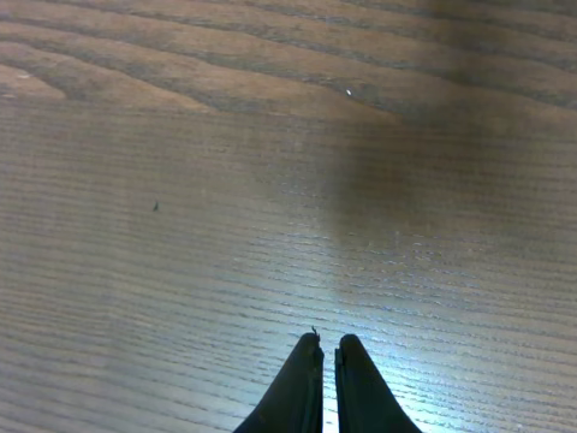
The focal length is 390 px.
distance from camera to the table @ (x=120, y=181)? Around 194 mm.
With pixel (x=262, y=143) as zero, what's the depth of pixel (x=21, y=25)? It's 29 mm deeper.
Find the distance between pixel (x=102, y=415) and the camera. It's about 196 mm away.
